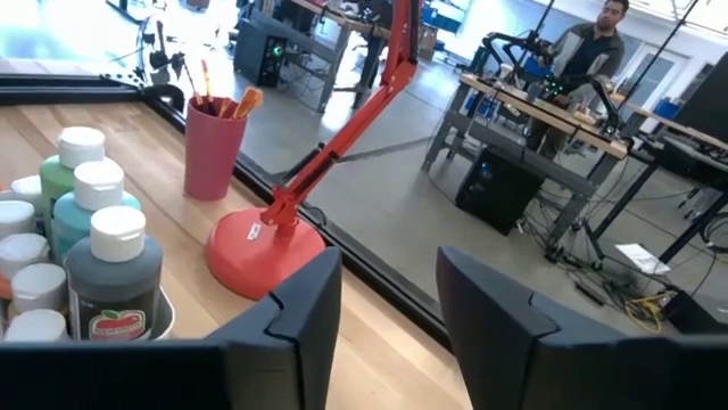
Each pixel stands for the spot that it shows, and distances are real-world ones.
Input: Say how far point (383, 253) is from point (363, 214). Tell me briefly.
Output: My estimate is 0.34 meters.
Input: Quick check: how far is point (126, 360) from point (190, 210)? Tell me briefly.
Output: I'd say 0.51 meters.
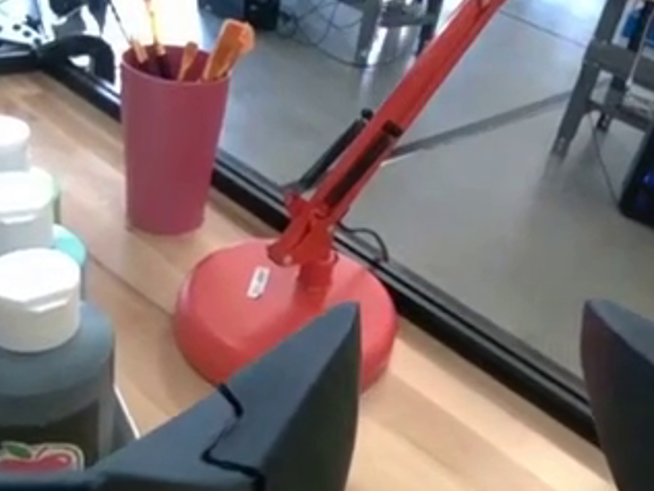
Input: Say how far point (439, 463) is from point (412, 251). Tell me briefly.
Output: My estimate is 1.76 meters.
Input: Quick check: how far is point (383, 303) from point (520, 44)? Tell me briefly.
Output: I'd say 4.30 meters.
